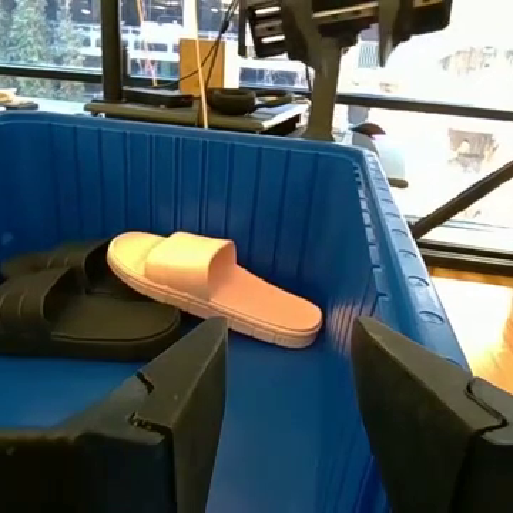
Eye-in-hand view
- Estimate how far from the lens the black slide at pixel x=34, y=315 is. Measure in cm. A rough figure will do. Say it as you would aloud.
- Forty-four centimetres.
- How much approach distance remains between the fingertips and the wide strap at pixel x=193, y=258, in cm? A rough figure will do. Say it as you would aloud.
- Thirty-seven centimetres.
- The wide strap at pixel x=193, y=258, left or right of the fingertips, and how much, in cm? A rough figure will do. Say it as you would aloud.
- Left: seven centimetres.
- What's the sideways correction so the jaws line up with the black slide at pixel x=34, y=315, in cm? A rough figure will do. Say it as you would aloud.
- Left: twenty-two centimetres.
